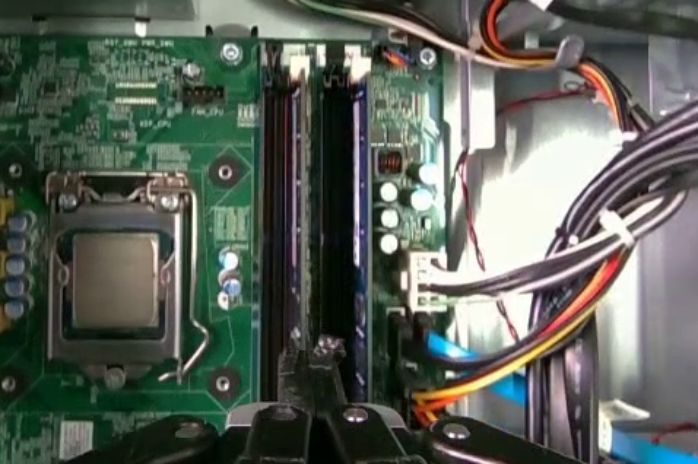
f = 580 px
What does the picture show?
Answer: A black gripper reaches toward the memory slots on a green motherboard, with a processor on the left and bundled cables on the right.
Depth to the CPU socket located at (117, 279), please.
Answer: about 7.9 inches
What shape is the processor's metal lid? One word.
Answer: Square
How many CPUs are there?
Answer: Just one
